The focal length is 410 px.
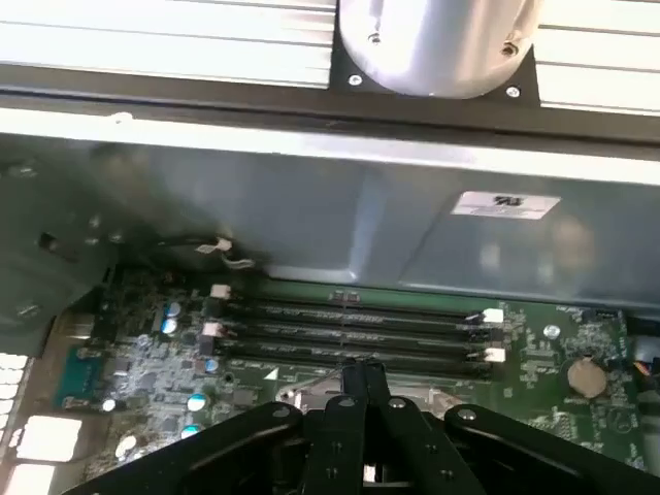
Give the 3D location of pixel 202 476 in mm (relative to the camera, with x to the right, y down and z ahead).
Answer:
(-27, 47, 84)

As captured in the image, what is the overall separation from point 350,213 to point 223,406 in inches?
5.11

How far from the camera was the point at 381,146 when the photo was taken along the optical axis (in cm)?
9.4

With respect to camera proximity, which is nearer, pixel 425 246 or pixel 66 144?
pixel 66 144

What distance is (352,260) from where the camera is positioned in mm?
201

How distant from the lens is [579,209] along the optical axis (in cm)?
13.0

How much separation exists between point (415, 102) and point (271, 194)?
0.215ft

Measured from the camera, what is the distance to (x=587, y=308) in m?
0.233

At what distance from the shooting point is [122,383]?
8.54 inches

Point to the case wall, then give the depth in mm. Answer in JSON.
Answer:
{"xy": [308, 206], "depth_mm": 152}

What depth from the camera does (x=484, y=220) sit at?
0.143 m

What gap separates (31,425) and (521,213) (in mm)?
225

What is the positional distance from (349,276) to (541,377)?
11.9cm

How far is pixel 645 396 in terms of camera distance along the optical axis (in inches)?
8.58

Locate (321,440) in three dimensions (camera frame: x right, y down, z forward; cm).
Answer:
(-0.2, 4.3, 9.2)

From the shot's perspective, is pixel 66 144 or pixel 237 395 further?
pixel 237 395

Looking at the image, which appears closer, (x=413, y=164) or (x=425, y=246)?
(x=413, y=164)

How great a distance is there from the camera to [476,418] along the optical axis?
0.106 m
